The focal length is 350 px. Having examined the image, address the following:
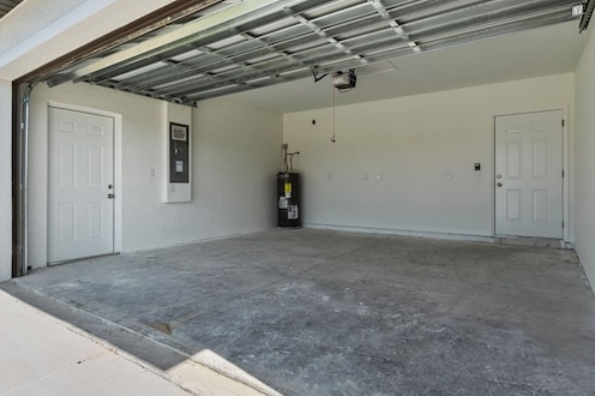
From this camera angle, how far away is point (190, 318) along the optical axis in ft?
8.96

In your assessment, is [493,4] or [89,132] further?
[89,132]

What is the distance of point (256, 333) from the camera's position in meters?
2.46

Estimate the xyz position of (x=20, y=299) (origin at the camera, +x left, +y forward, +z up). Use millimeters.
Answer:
(2551, 3275, -934)

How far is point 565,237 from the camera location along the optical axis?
5.36 m

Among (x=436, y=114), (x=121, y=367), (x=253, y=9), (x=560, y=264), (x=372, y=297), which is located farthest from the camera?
(x=436, y=114)

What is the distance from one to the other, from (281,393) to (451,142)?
18.8 ft

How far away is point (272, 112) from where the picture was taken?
26.0 feet

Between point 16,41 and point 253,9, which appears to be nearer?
point 253,9

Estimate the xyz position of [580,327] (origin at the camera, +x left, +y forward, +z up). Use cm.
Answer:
(-199, 247, -91)

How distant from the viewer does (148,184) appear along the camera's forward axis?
5.51 m

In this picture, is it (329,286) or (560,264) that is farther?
(560,264)

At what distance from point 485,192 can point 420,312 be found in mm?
4072

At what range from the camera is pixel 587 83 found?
3700mm

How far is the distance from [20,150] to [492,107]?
6758 millimetres

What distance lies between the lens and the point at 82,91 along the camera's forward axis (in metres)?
4.71

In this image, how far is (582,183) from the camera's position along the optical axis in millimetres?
3949

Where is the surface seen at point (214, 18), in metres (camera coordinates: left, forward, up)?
(0.61, 2.59, 1.33)

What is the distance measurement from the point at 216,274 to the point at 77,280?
4.82ft

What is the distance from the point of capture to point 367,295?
323 centimetres

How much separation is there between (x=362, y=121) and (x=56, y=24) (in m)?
5.50

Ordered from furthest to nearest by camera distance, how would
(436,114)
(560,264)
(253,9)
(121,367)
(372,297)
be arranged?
(436,114) > (560,264) > (372,297) > (253,9) > (121,367)

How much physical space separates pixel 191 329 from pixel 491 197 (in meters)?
5.42
